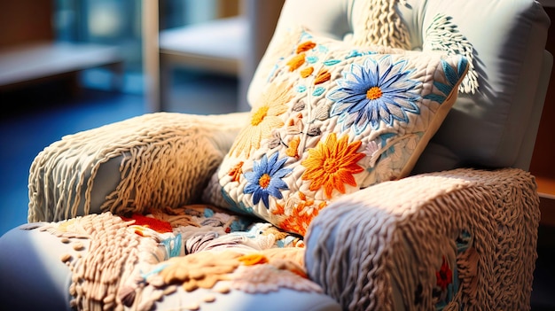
What is the distance between the surface at (x=123, y=174) and the floral embroidered pillow near (x=333, y=126), measured point to point?
(1) 0.41 m (2) 0.73 m
Answer: 1
Is the surface at (x=212, y=168) out past 5 m from the camera?
(1) Yes (2) No
Answer: 2
How far does the floral embroidered pillow near (x=333, y=126) lie from the point of view of this shot?
(1) 1.06 m (2) 6.27 m (3) 3.47 m (4) 1.92 m
Answer: 4
In this photo, does the surface at (x=123, y=174) lie less than 4 m from the point the shot was taken from?
(1) No (2) Yes
Answer: 2
i need the depth for the surface at (x=293, y=228)
(1) 0.90 m (2) 0.42 m (3) 1.95 m
Answer: 3
Given 2.8 m, is the surface at (x=414, y=87) nearer the camera than that?
(1) Yes (2) No
Answer: 1
